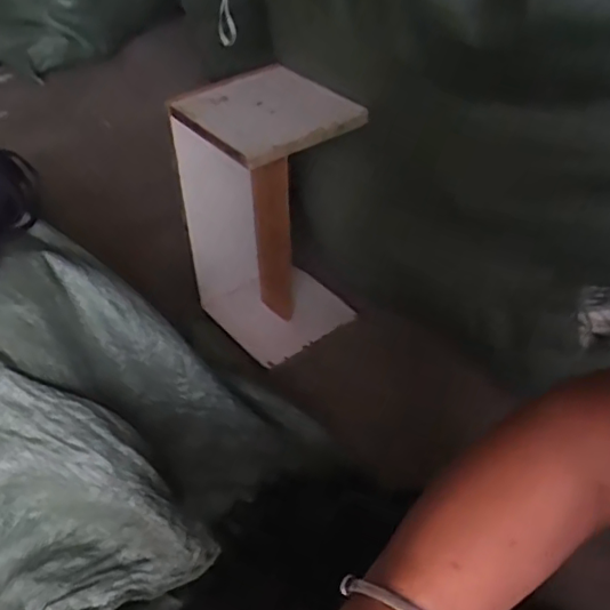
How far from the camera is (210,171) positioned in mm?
968

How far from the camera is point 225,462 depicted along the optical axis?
0.90 m

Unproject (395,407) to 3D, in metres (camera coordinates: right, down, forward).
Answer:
(0.153, 0.172, 1.077)

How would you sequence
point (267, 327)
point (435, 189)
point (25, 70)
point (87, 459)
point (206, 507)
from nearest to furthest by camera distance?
point (87, 459) < point (206, 507) < point (435, 189) < point (267, 327) < point (25, 70)

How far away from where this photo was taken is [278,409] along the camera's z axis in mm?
976

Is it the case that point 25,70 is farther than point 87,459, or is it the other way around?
point 25,70

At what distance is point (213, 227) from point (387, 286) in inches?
13.73

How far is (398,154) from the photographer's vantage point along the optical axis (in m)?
0.96

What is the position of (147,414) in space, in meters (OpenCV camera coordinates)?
(-0.212, 0.147, 0.864)

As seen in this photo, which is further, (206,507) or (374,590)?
(206,507)

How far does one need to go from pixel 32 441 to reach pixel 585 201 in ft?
2.36

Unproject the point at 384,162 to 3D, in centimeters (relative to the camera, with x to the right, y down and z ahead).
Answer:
(12.5, -22.5, 101.1)

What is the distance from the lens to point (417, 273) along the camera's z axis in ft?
3.73

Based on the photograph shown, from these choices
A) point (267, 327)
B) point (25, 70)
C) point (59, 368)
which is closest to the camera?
point (59, 368)

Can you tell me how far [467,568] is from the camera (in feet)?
0.93

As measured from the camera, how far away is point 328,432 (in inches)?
38.35

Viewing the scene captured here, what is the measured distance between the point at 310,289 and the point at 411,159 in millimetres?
376

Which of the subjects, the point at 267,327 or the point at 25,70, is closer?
the point at 267,327

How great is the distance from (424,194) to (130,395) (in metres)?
0.54

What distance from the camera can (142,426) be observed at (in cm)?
86.1

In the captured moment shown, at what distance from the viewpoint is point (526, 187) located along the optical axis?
0.91m

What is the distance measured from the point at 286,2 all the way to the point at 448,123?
318 millimetres

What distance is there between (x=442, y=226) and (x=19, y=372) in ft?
2.16
